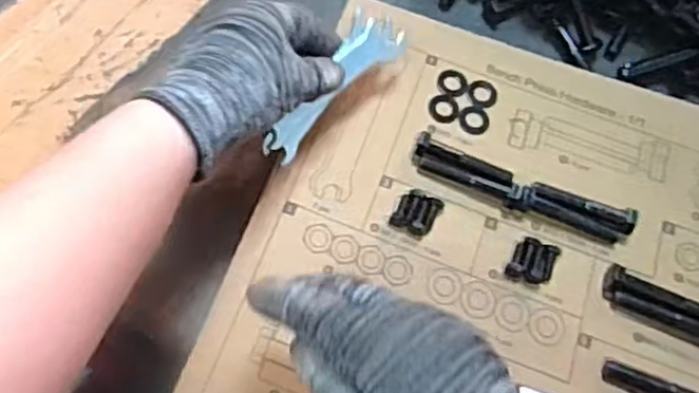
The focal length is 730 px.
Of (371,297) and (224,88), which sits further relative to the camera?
(224,88)

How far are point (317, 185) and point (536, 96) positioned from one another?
0.518 feet

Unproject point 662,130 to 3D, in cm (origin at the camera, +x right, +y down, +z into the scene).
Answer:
(19.8, -4.3, 47.5)

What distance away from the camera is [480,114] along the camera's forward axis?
465mm

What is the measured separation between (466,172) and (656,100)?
14.2cm

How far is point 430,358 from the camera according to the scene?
276 mm

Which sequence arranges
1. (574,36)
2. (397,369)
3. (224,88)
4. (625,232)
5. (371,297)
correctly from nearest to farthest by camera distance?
1. (397,369)
2. (371,297)
3. (224,88)
4. (625,232)
5. (574,36)

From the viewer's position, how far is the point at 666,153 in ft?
1.546

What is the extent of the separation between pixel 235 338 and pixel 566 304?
185 millimetres

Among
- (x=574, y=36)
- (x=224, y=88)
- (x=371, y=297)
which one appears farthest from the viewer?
(x=574, y=36)

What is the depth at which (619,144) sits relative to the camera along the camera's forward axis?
0.470m

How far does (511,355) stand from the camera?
16.16 inches

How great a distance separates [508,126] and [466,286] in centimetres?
11.1

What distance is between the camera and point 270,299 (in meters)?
0.312

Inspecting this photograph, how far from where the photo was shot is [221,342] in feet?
1.276

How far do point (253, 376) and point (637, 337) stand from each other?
0.212m

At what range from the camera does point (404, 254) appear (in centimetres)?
42.3

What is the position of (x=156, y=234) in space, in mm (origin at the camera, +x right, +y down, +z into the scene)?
(-83, 16, 312)

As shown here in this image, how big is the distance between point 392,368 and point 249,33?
17.4 cm

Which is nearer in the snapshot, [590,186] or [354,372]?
[354,372]

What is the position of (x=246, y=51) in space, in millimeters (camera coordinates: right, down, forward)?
(-50, -70, 347)

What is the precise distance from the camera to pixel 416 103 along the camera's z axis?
462 mm
